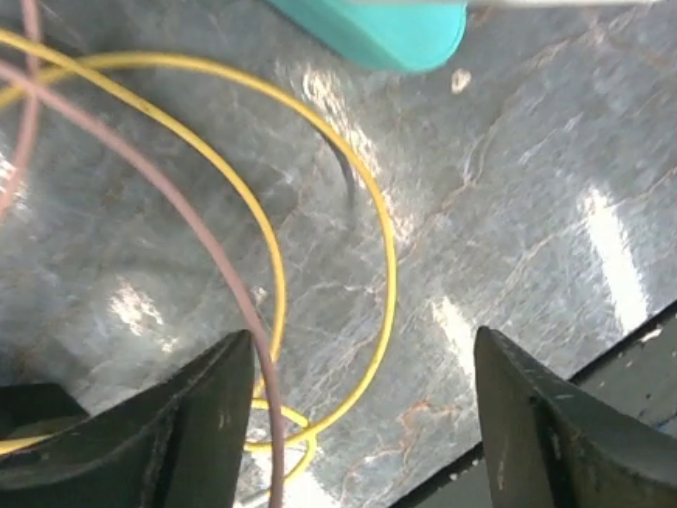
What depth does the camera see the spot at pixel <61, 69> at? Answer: About 0.164 m.
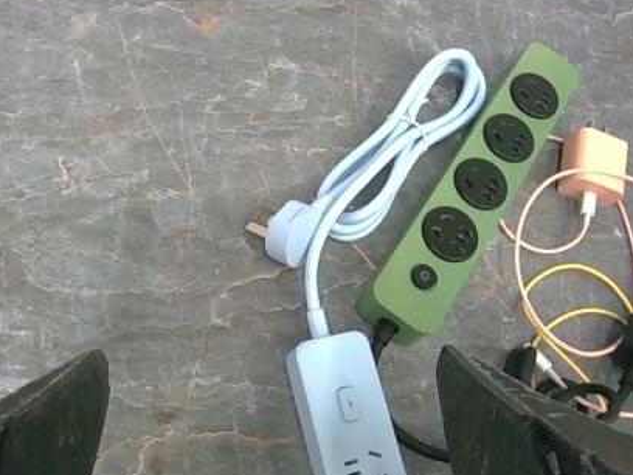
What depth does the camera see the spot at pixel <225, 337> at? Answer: About 0.340 m.
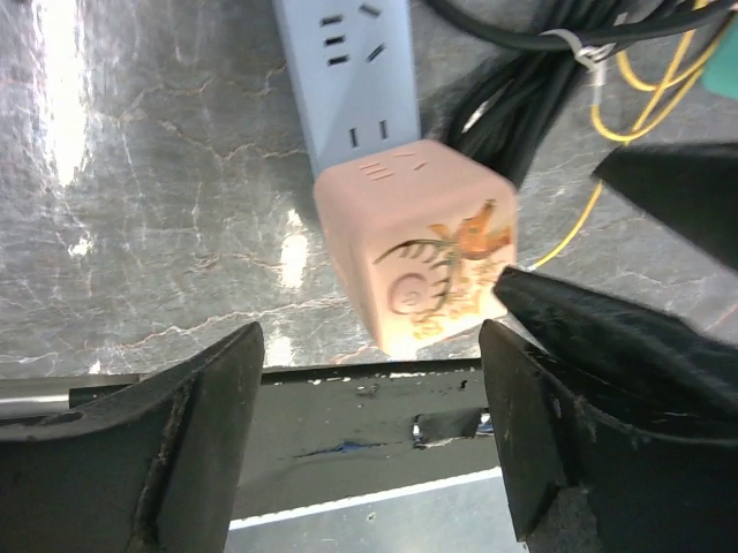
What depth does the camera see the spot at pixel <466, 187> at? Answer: About 0.141 m.
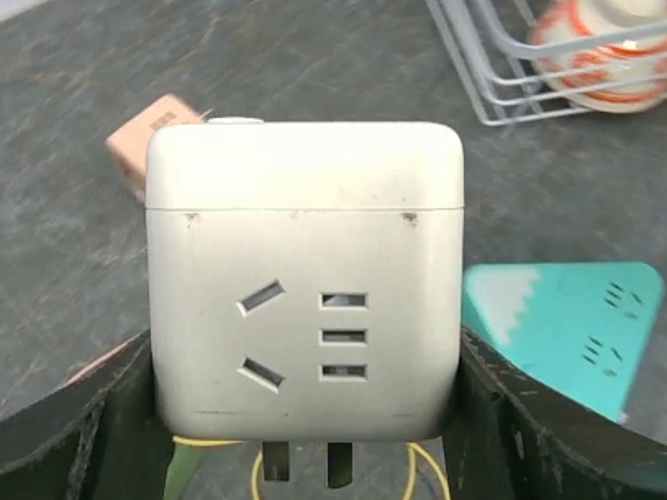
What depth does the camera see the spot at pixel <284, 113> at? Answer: About 0.506 m.
